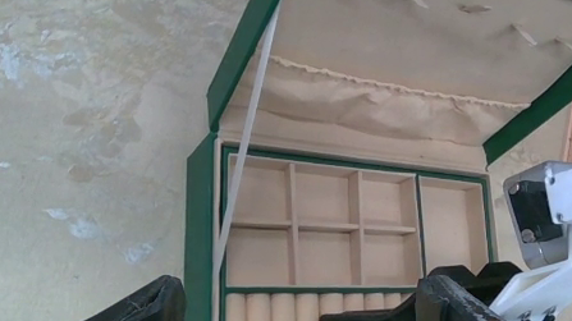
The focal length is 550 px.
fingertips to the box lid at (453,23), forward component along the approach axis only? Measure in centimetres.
20.4 cm.

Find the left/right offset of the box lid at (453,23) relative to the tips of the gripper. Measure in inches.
3.0 in right.

